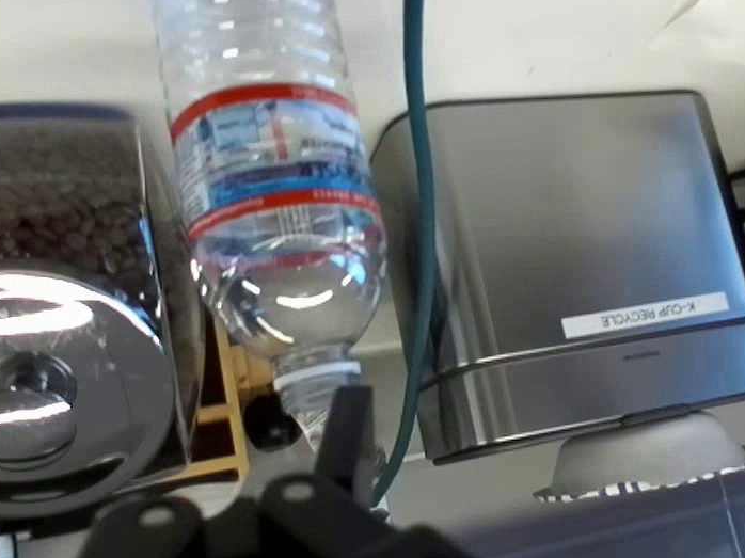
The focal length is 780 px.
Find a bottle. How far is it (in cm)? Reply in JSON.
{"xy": [273, 171], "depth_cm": 23.7}
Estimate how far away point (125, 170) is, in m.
0.38
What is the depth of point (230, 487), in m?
0.57
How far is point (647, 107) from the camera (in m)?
0.53
